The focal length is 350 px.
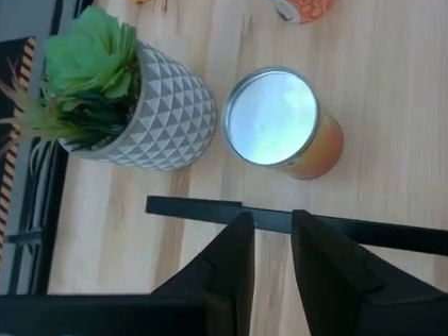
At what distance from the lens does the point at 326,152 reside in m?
0.263

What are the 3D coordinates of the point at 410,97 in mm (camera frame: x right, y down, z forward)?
(158, -60, 283)

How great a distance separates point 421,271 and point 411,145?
11.3 centimetres

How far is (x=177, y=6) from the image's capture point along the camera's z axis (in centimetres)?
46.8

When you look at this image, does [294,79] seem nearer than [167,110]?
Yes

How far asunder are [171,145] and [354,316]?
32.0cm

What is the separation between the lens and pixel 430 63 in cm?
27.8

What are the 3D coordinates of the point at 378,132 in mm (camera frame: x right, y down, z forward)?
(135, -31, 292)

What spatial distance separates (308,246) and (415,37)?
0.280 meters

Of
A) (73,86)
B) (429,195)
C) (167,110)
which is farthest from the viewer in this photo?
(167,110)

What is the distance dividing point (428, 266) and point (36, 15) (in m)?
2.472

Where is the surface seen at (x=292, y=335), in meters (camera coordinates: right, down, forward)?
(0.069, 0.169, 0.343)

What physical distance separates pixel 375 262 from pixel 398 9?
0.302 metres

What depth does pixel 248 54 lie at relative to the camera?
0.407m

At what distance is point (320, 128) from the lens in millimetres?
224

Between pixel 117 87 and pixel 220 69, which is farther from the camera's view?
pixel 220 69

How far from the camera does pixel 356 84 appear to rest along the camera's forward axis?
0.305m

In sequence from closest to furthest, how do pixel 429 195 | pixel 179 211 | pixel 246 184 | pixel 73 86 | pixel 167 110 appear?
pixel 179 211 → pixel 429 195 → pixel 73 86 → pixel 167 110 → pixel 246 184

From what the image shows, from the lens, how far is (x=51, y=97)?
0.305m

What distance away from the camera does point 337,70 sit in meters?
0.315

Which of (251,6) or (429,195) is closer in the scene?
(429,195)

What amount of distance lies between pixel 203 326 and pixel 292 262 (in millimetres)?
334

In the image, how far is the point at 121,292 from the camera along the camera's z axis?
0.456m
